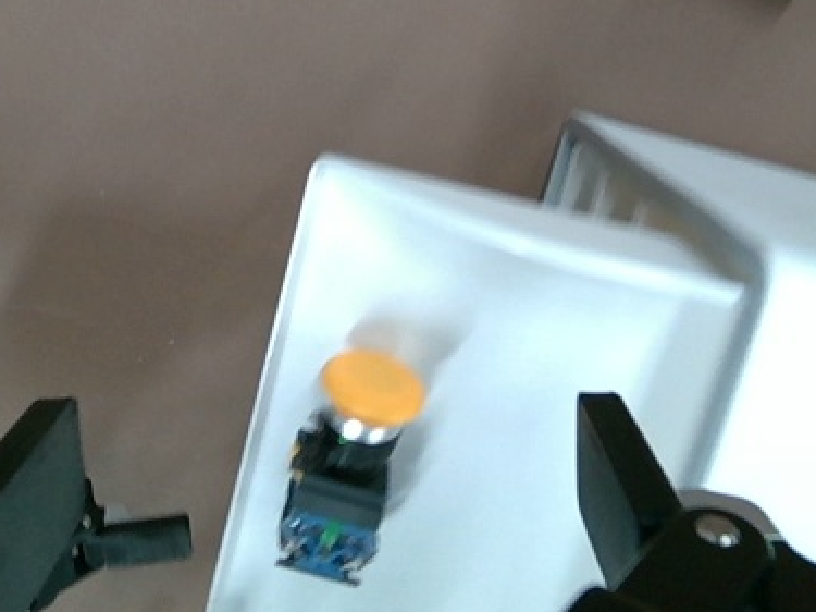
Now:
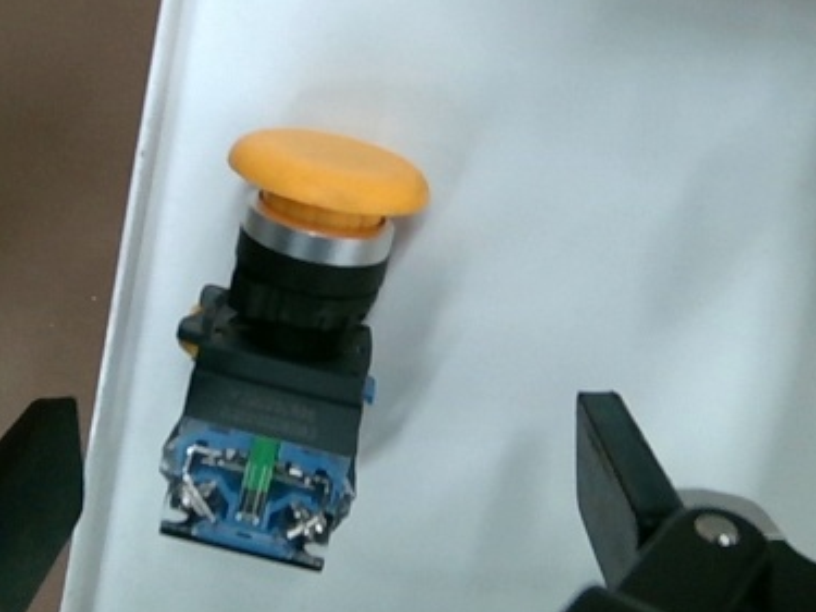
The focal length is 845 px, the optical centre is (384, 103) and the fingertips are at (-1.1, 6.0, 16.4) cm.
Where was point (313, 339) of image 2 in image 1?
[360, 473]
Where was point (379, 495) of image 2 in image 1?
[390, 540]
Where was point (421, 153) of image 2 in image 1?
[420, 363]
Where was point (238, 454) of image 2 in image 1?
[317, 527]
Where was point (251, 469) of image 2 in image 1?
[324, 536]
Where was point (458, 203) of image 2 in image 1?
[439, 388]
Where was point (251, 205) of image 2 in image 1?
[329, 405]
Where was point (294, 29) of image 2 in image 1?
[353, 299]
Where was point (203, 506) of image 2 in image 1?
[298, 552]
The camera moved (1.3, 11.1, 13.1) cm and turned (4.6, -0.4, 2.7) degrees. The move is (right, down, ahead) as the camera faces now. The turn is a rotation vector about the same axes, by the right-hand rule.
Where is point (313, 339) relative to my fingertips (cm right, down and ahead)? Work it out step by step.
In image 1: (360, 473)
Lens distortion: small
With the camera's turn undone = (360, 473) rotated by (-4.6, 0.4, -2.7) degrees = (385, 558)
Shift in y = 558 − 339 = 219 px
Pixels from centre = 558 − 103 = 455 px
Depth = (focal length × move down − pixels from centre × move ahead) / shift = (845 × 11.1 − 455 × 13.1) / 219 = (9379.5 − 5960.5) / 219 = 3419 / 219 = 15.6 cm
Right of the camera = (x − centre x) × depth / focal length = (313 − 384) × 15.6 / 845 = -1.3 cm
Down from the camera = (y − centre y) × depth / focal length = (339 − 103) × 15.6 / 845 = 4.4 cm
From the fingertips = (right, down, depth) − fingertips = (-1.3, 4.4, 15.6) − (-1.1, 6.0, 16.4) = (-0.2, -1.6, -0.8) cm
Is that point where the fingertips would close? maybe
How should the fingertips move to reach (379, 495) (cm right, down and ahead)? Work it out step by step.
In image 1: (390, 540)
Lens distortion: small
With the camera's turn undone = (390, 540) rotated by (-4.6, 0.4, -2.7) degrees = (420, 629)
Shift in y = 629 − 495 = 134 px
Pixels from centre = 629 − 103 = 526 px
Depth = (focal length × move down − pixels from centre × move ahead) / shift = (845 × 11.1 − 526 × 13.1) / 134 = (9379.5 − 6890.6) / 134 = 2488.9 / 134 = 18.6 cm
Right of the camera = (x − centre x) × depth / focal length = (379 − 384) × 18.6 / 845 = -0.1 cm
Down from the camera = (y − centre y) × depth / focal length = (495 − 103) × 18.6 / 845 = 8.6 cm
From the fingertips = (right, down, depth) − fingertips = (-0.1, 8.6, 18.6) − (-1.1, 6.0, 16.4) = (1.0, 2.6, 2.2) cm
Is that point where the fingertips would close? no
